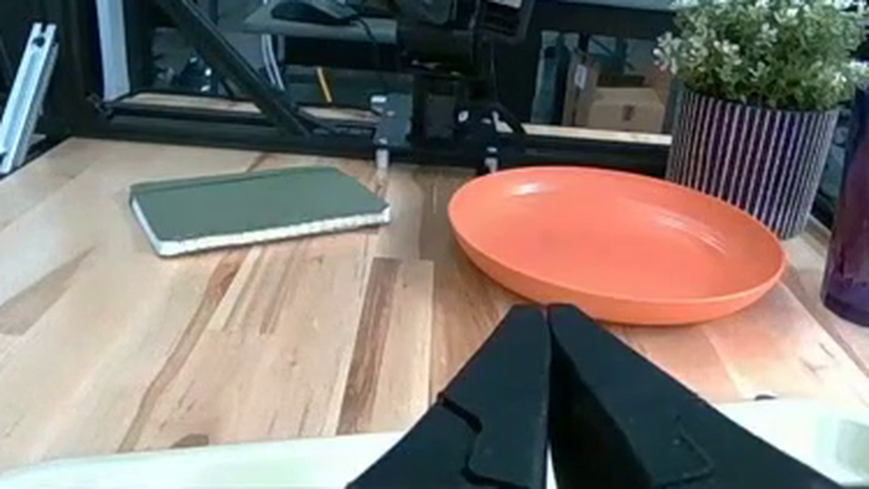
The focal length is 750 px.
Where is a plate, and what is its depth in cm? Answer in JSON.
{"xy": [601, 239], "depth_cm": 62.3}
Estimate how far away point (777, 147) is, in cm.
62.0
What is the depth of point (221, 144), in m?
0.750
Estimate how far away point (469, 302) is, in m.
0.502
